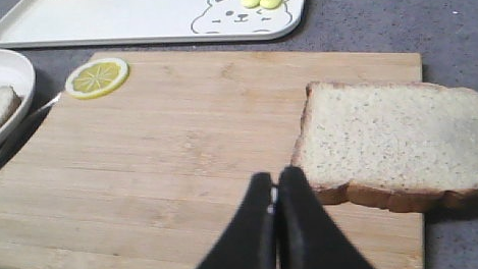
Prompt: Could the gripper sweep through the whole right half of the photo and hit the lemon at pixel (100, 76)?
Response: no

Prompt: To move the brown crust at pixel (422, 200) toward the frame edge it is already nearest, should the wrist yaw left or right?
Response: left

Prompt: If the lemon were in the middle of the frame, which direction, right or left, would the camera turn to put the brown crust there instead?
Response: right

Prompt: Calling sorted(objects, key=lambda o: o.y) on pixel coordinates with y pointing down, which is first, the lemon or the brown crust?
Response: the lemon

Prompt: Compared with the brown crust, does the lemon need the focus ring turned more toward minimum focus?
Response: no

